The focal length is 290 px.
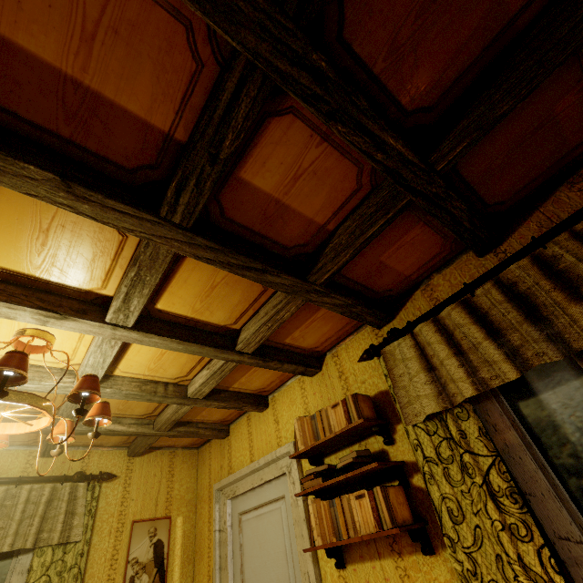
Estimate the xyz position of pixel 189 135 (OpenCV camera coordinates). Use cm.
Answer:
(-40, -62, 115)

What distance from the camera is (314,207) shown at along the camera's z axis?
150cm

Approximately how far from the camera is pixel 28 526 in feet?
8.50

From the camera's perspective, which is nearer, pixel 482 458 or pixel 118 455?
pixel 482 458

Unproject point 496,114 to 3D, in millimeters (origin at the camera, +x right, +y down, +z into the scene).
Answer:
(839, -724, 1190)

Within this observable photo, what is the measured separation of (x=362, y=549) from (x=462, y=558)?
76 cm

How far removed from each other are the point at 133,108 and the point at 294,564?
10.3 ft

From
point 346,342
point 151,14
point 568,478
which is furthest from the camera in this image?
point 346,342

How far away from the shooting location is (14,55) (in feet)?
2.97

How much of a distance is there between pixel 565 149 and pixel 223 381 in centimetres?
287

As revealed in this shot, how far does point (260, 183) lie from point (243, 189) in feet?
0.27

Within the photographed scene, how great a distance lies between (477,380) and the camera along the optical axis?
146 centimetres

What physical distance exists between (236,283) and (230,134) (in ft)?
3.01

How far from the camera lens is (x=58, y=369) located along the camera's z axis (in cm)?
214

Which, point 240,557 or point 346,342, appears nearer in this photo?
point 346,342

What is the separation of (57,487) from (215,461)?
1.55m

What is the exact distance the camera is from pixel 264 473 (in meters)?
2.82

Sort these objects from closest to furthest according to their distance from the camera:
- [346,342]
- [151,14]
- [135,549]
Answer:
[151,14] → [346,342] → [135,549]

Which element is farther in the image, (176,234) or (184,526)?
(184,526)

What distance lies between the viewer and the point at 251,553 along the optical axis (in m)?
2.70

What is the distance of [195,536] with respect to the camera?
3.44 metres

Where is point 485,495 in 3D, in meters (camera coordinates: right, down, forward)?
(0.89, 0.94, 1.34)

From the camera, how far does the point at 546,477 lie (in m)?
1.34
